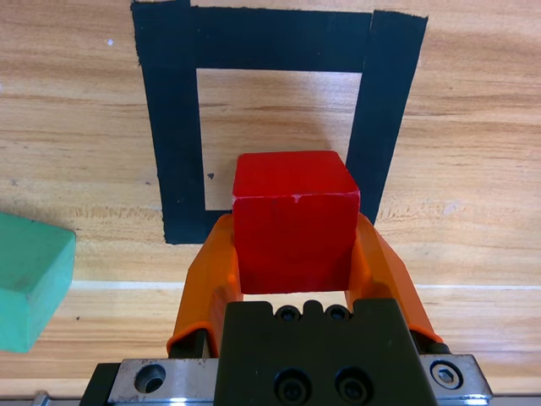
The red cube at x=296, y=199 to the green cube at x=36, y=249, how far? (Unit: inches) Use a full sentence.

The segment joining the red cube at x=296, y=199 and the green cube at x=36, y=249 has a length of 4.7in.

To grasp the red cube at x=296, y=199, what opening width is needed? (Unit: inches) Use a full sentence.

Edge to edge, the red cube at x=296, y=199 spans 1.6in.

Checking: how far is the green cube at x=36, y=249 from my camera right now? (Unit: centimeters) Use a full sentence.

The estimated depth of the green cube at x=36, y=249 from the camera is 14.3cm.

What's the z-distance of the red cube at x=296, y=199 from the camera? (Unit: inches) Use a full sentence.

In camera coordinates, the red cube at x=296, y=199 has a depth of 4.1in.

